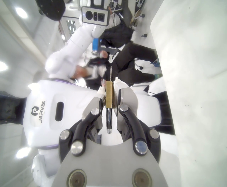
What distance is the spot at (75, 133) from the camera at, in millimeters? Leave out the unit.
70

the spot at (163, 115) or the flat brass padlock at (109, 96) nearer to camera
flat brass padlock at (109, 96)

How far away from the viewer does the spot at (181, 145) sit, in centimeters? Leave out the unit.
25.4

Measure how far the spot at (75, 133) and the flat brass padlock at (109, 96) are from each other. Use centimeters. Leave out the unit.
5.8

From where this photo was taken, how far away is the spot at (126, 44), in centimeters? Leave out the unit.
95.0

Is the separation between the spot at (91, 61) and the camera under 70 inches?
Yes

